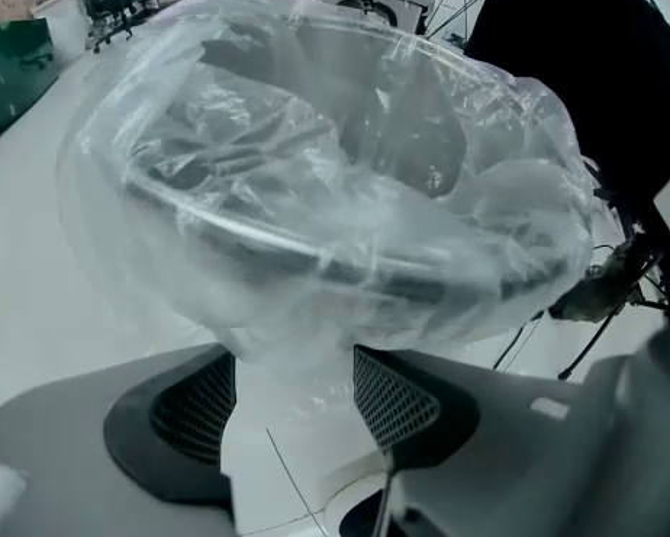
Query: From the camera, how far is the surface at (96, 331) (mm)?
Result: 221 millimetres
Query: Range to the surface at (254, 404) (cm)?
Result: 26.4 centimetres
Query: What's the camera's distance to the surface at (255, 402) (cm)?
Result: 26.5 centimetres
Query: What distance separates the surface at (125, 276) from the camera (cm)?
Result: 25.4 centimetres
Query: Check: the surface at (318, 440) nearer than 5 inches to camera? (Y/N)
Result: N
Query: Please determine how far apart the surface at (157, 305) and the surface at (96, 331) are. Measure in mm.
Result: 124 millimetres
